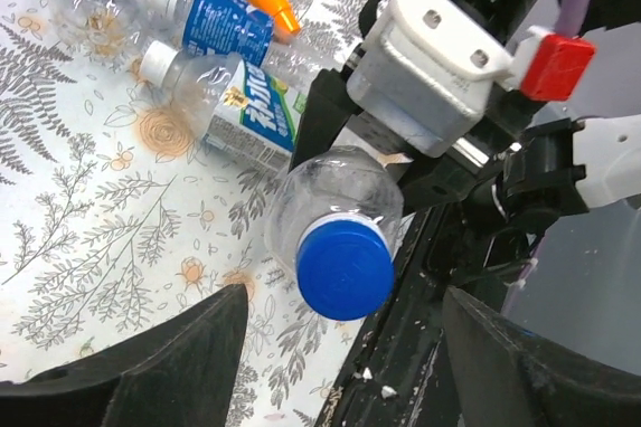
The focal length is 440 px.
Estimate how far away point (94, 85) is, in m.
0.34
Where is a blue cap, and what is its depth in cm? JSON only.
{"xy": [343, 264], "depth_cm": 12.9}
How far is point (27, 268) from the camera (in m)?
0.29
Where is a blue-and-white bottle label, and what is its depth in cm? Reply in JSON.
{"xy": [225, 26], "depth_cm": 34.1}
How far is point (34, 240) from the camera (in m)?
0.30
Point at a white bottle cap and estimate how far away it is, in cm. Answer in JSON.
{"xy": [160, 55], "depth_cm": 32.3}
